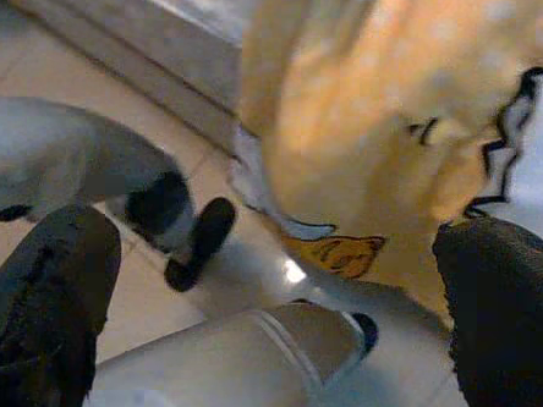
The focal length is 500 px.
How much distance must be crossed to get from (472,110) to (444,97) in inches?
0.79

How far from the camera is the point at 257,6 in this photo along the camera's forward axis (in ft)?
1.275

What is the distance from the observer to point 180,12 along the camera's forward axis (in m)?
0.480

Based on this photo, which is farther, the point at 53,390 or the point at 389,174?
the point at 389,174

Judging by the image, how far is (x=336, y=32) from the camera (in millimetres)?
331

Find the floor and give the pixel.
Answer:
[254, 232]

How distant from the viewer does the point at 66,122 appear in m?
0.380

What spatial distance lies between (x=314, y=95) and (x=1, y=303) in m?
0.312

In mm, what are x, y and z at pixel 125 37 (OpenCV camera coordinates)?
(-214, -243, 703)

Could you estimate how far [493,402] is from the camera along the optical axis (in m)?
0.086

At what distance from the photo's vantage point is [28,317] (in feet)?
0.213

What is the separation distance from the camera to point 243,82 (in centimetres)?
44.9

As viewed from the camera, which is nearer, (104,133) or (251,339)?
(251,339)

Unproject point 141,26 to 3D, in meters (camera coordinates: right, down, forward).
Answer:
(-0.166, -0.226, 0.612)

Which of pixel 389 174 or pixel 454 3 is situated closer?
pixel 454 3

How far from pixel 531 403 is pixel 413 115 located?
24.9 centimetres

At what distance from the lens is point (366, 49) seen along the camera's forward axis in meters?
0.310
